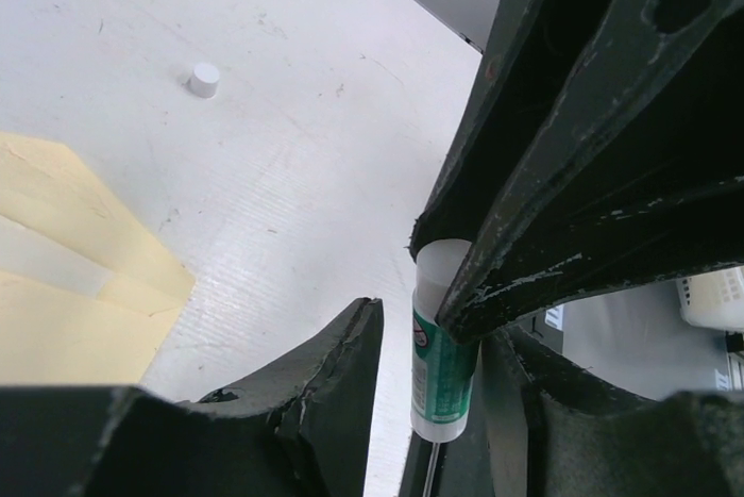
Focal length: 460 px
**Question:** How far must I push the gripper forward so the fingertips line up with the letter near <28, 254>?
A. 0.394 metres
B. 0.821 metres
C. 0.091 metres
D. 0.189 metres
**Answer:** C

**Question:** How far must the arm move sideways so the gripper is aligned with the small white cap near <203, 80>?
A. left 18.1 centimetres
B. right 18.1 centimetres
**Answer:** A

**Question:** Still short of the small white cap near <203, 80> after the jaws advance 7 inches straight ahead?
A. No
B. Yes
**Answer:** B

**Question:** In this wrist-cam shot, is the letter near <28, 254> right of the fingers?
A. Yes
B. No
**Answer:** B

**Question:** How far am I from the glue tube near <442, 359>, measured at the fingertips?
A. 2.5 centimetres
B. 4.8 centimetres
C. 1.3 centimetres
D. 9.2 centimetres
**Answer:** A

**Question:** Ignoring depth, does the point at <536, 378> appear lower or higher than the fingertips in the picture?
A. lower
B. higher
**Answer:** A

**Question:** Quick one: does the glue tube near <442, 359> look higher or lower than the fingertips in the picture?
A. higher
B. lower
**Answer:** B

